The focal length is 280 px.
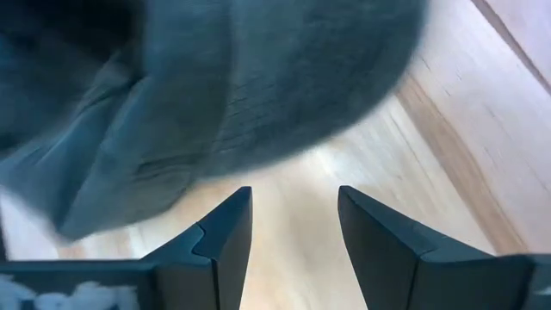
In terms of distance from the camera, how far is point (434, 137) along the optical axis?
116mm

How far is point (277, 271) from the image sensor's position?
139mm

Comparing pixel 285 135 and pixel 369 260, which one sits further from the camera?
pixel 285 135

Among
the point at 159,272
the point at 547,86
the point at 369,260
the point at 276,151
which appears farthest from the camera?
the point at 276,151

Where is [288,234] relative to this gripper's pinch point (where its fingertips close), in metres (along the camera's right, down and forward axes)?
(-0.003, 0.021, 0.029)

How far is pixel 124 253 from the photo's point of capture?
0.183m

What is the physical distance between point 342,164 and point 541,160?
7.2cm

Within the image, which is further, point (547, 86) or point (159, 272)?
point (547, 86)

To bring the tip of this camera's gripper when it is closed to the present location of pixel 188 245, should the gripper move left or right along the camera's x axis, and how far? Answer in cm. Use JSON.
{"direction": "left", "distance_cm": 3.0}

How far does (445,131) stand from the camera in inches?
4.50

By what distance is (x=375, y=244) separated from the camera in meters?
0.076

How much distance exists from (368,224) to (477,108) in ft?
0.241

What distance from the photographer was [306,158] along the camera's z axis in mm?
138

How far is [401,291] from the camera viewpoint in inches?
2.53

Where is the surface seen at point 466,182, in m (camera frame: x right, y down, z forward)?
(0.076, 0.011, 0.110)

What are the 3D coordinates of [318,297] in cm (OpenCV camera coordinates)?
(2.1, 6.6, 12.9)

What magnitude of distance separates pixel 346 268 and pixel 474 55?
0.105 m

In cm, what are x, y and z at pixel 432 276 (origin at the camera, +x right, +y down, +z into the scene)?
(3.1, 2.3, 5.4)

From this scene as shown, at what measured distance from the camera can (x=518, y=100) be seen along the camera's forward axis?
4.14 inches

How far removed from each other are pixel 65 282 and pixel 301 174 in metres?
0.112

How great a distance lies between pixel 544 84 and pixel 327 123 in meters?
0.082

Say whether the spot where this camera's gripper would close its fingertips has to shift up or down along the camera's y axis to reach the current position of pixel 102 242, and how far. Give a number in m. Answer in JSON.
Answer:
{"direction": "down", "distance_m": 0.042}

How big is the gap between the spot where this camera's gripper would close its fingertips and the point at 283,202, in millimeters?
33

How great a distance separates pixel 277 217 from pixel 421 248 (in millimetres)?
87

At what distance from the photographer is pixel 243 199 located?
0.304 feet

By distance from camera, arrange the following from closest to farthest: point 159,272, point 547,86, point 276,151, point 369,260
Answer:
point 159,272, point 369,260, point 547,86, point 276,151
